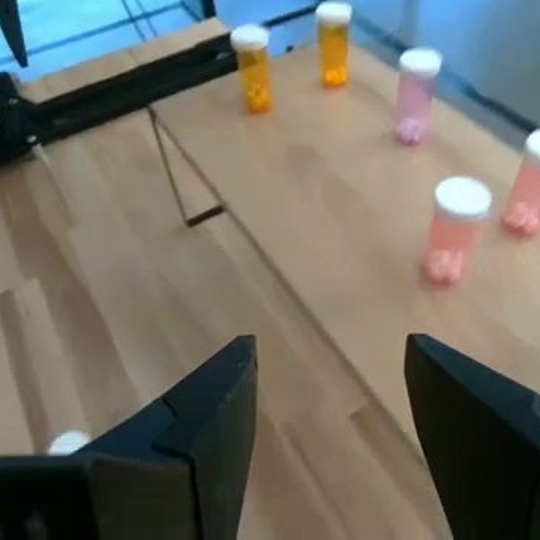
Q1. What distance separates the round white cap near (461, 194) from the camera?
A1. 237 mm

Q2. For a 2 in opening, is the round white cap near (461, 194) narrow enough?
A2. yes

